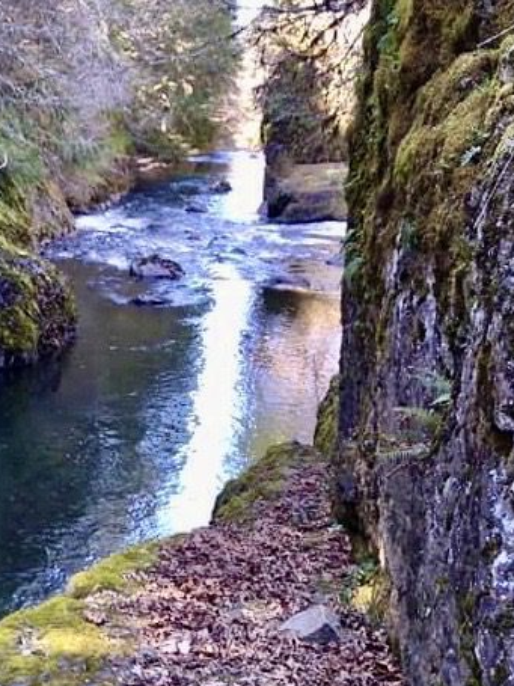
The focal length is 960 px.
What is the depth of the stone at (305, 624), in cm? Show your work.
Edge pixels: (281, 625), (340, 635)
Physical size ≈ 29.0 cm
Size in the image = √((340 - 281)² + (635 - 625)²) = 60 px
Distance = focal length × physical size / size in the image = 960 × 29.0 / 60 = 464.0 cm
